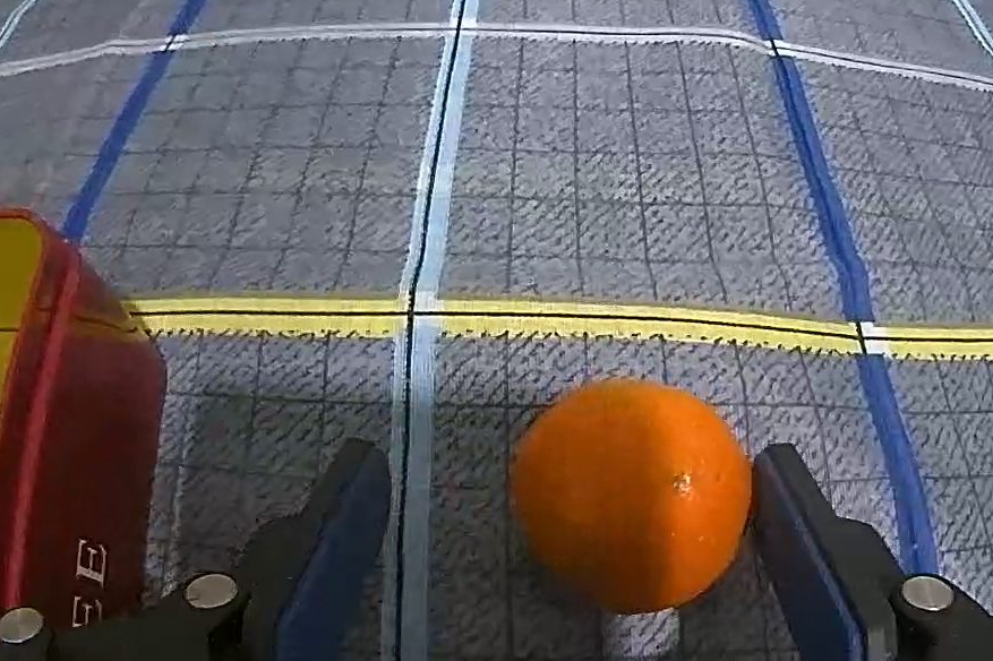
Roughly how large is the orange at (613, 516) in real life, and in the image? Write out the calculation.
True span: about 3.7 cm
Edge pixels: (564, 579), (703, 402)
Span in pixels = sqrt((703 - 564)^2 + (579 - 402)^2) = 225 px
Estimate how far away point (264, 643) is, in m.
0.067
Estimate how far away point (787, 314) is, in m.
0.158
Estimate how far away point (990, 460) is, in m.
0.138
